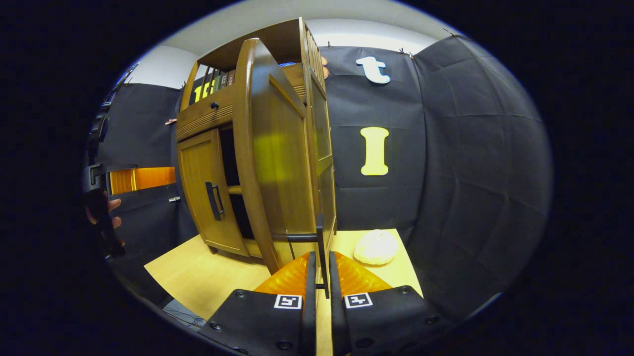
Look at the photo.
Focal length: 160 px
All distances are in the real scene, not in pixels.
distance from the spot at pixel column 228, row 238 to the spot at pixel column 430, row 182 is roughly 0.988m
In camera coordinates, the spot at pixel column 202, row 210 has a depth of 0.412m.
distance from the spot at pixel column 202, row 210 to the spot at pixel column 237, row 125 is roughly 0.487m
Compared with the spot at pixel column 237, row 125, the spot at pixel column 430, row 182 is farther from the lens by 0.646m.
